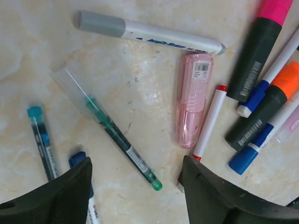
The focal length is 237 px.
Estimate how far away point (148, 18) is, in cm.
18.0
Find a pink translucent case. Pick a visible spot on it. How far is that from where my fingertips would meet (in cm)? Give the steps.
Where the fingertips would meet: pixel (138, 161), depth: about 14.9 cm
Pink translucent case: pixel (194, 98), depth: about 20.3 cm
Ahead = object depth - fingertip depth = 20.3 - 14.9 = 5.4 cm
Right of the fingertips: about 4.8 cm
Down from the fingertips: about -4.7 cm
Total distance = sqrt(ahead^2 + right^2 + down^2) = sqrt(5.4^2 + 4.8^2 + (-4.7)^2) = 8.6 cm
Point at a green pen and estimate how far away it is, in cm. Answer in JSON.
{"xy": [121, 140], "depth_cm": 19.5}
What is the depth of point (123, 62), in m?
0.18
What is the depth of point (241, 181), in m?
0.28
